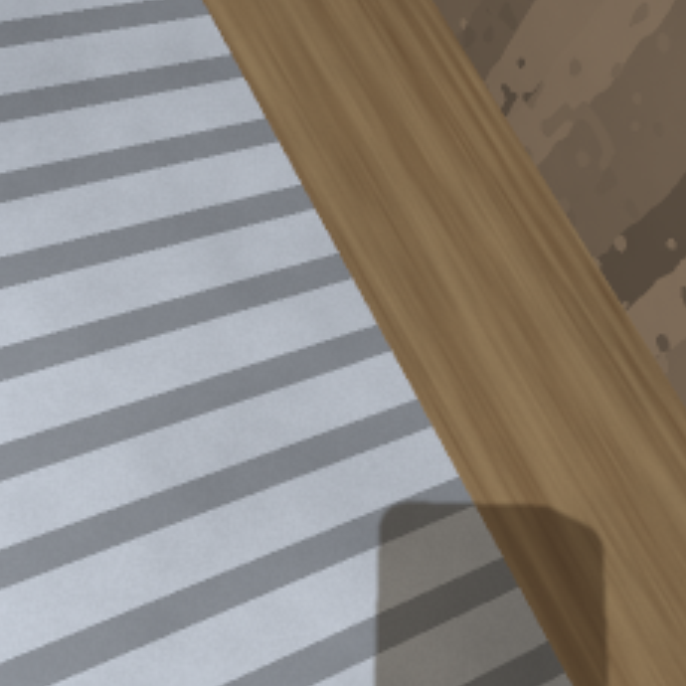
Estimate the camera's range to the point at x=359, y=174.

24.6 centimeters

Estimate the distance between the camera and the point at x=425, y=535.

20.6 centimeters

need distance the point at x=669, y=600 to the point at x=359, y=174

11.9 centimeters

